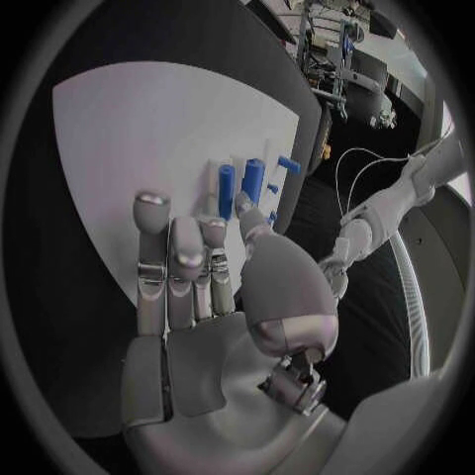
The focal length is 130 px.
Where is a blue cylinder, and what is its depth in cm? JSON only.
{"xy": [252, 178], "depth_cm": 14.5}
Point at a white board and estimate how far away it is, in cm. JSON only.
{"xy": [155, 109], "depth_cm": 6.4}
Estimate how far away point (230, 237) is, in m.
0.218
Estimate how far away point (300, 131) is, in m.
0.301
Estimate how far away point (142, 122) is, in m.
0.062
